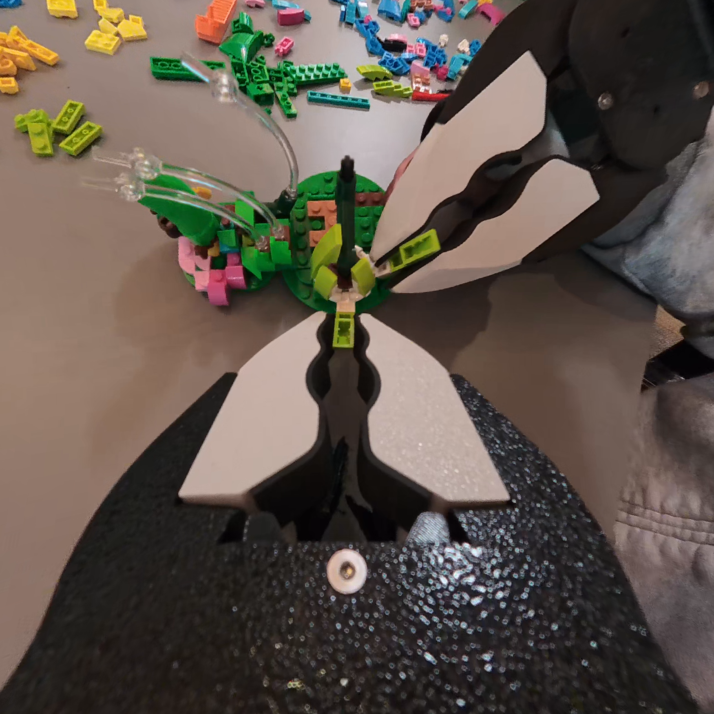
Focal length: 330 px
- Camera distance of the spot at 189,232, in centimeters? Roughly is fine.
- About 13 cm from the camera.
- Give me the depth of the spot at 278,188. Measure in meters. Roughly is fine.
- It's roughly 0.20 m from the lens.
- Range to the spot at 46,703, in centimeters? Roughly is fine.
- Estimated at 4 cm.
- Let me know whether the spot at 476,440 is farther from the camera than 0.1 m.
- no
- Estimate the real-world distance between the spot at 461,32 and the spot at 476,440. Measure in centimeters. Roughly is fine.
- My estimate is 44 cm.
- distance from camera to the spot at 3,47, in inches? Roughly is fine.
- Roughly 7 in.
